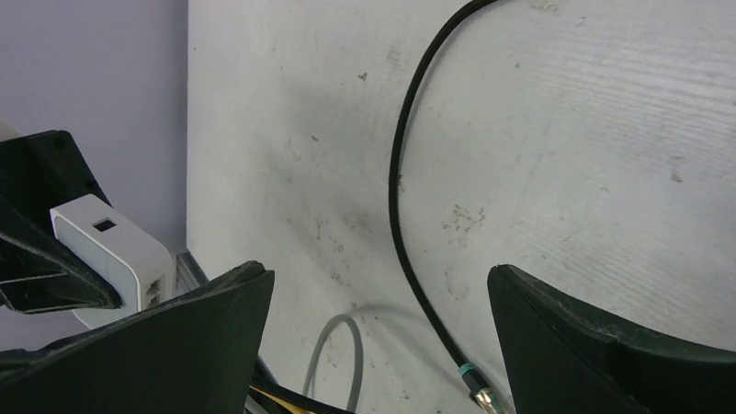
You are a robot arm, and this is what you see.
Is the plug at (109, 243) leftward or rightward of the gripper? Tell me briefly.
My answer: left.

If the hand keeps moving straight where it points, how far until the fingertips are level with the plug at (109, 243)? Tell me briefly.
About 1.9 in.

